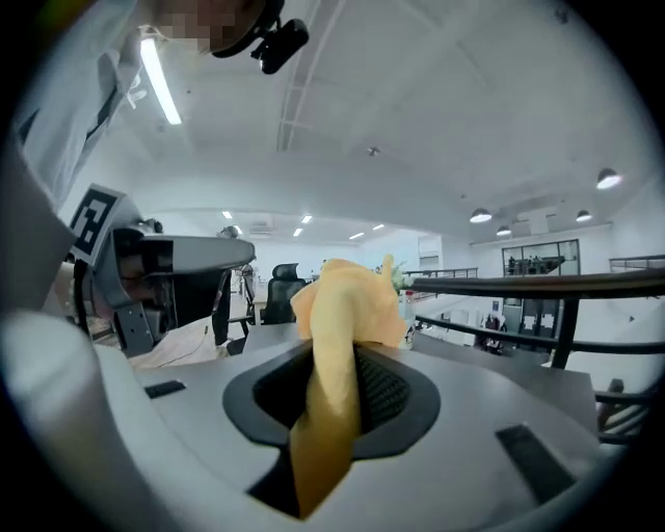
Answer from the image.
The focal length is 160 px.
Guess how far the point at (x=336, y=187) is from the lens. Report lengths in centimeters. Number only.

302.3

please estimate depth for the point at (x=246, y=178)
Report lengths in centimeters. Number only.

244.1

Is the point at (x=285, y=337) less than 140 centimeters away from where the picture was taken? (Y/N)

Y

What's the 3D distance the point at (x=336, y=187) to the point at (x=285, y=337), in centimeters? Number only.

301.1

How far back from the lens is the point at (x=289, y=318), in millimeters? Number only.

1360

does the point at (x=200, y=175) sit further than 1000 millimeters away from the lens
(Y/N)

Y

